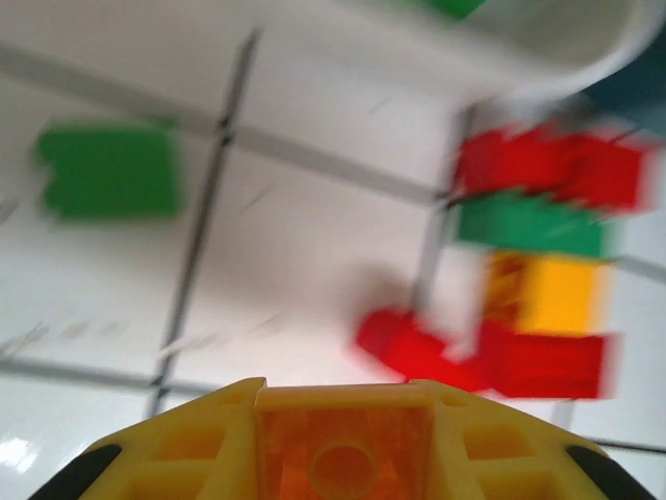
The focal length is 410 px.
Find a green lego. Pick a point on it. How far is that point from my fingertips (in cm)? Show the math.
Where the fingertips would meet: at (337, 402), depth ≈ 9.4 cm
Green lego: at (114, 171), depth ≈ 13.1 cm
Ahead = object depth - fingertip depth = 13.1 - 9.4 = 3.7 cm
Right of the fingertips ≈ -7.1 cm
Down from the fingertips ≈ -6.0 cm
Straight-line distance = √(ahead² + right² + down²) = √(3.7² + (-7.1)² + (-6.0)²) = 10.0 cm
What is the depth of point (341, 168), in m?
0.170
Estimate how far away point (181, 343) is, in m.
0.154
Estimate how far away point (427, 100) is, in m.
0.177
